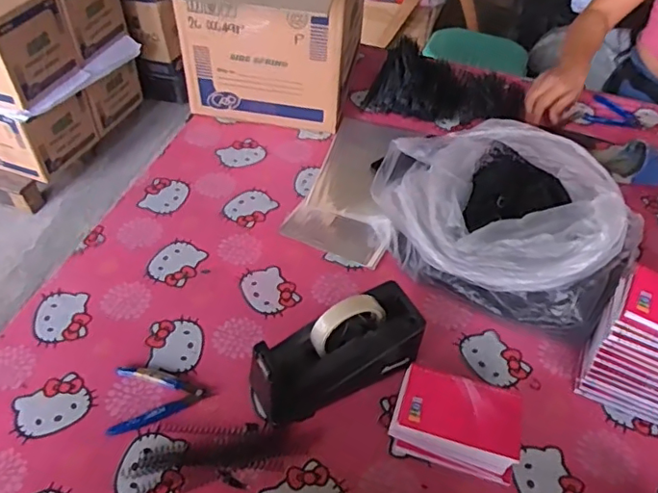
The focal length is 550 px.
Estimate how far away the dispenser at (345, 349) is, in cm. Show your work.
Endpoints: (252, 400), (422, 315)
True span ≈ 22.2 cm
Span in the image = √((422 - 252)² + (400 - 315)²) = 190 px
Depth = focal length · true span / span in the image = 550 · 22.2 / 190 = 64.3 cm
